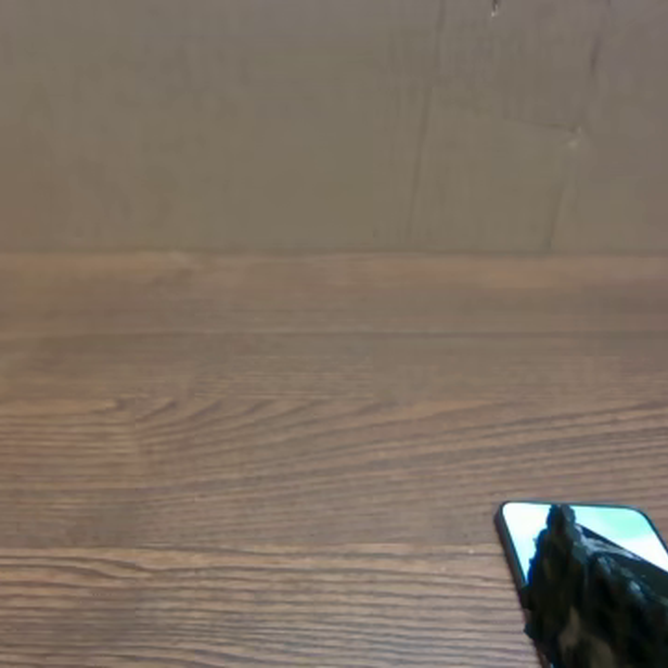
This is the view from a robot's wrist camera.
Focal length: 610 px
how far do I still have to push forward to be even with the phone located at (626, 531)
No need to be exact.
About 15 centimetres

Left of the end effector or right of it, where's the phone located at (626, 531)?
Right

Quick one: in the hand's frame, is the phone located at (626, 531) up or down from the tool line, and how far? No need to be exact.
14 centimetres down

